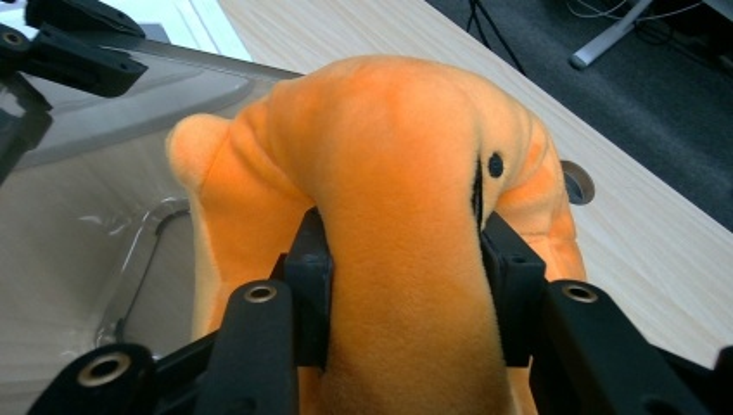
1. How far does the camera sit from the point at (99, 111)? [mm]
The range from the camera to the point at (99, 111) is 293 millimeters.
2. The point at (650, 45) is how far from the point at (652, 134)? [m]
The real-world distance between the point at (652, 134) and the point at (650, 45) is approximately 0.536 meters.
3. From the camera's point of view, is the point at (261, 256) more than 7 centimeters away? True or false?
true
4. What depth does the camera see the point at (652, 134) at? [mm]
Along the camera's viewing axis, the point at (652, 134) is 1395 millimeters out.
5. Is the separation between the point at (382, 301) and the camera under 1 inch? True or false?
false
